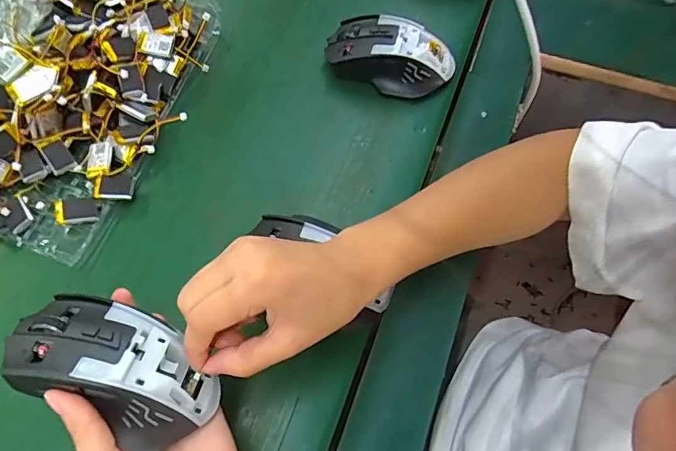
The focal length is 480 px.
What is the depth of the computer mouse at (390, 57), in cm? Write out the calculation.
Endpoints: (335, 30), (450, 79)
True span ≈ 11.2 cm
Apparent span = √((450 − 335)² + (79 − 30)²) = 125 px
Depth = focal length × true span ÷ apparent span = 480 × 11.2 ÷ 125 = 43.0 cm
